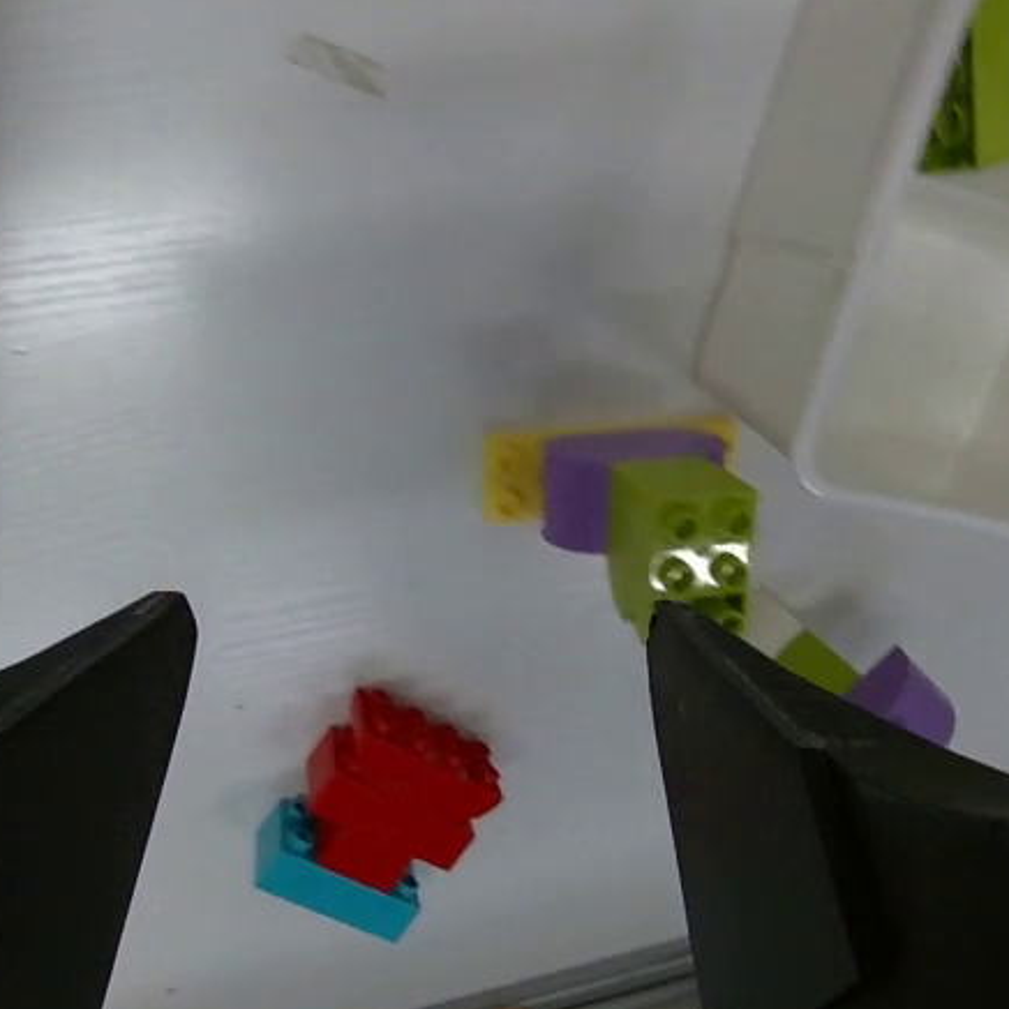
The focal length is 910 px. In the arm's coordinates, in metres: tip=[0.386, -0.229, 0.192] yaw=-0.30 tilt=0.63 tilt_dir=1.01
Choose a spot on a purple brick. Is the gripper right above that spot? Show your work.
Purple brick: pixel (576, 460)
Spot straight below the gripper: (335, 425)
Error right in the picture: about 0.074 m
Error up in the picture: about -0.006 m
Picture right, in the arm's axes = (cos(yaw), sin(yaw)) = (cos(-0.30), sin(-0.30)) = (0.955, -0.296)
Picture up, in the arm's axes = (-sin(yaw), cos(yaw)) = (0.296, 0.955)
Move = error right * picture right + error up * picture up = 0.074 * (0.955, -0.296) + (-0.006) * (0.296, 0.955) = (0.069, -0.028) m
Target = tip + move = (0.386, -0.229) + (0.069, -0.028) = (0.455, -0.257) m
Length of the move = sqrt(0.069^2 + (-0.028)^2) = 0.074 m
Lined up (within 0.02 m)? 0.074 >= 0.02, so no
